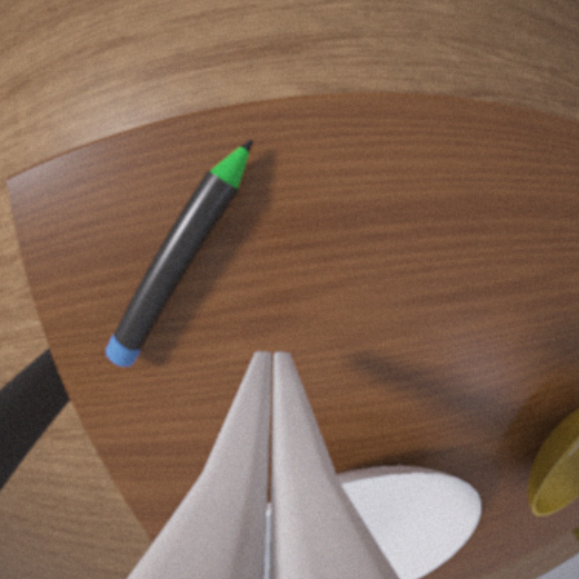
Determine how far the end effector tips are from the marker located at [177, 254]. [centimetres] Leave out the unit.
6
In end-effector terms, how much left/right and up/down until the tool tip points at point [227, 259] (centimetres)?
2 to the left, 3 up
Along the approach direction, how far is point [456, 379] past the fingertips (centimetres)? Leave out the unit.
4
Tell me the horizontal and vertical moves to align the end effector with point [435, 402]. [centimetres]
10 to the right, 5 down
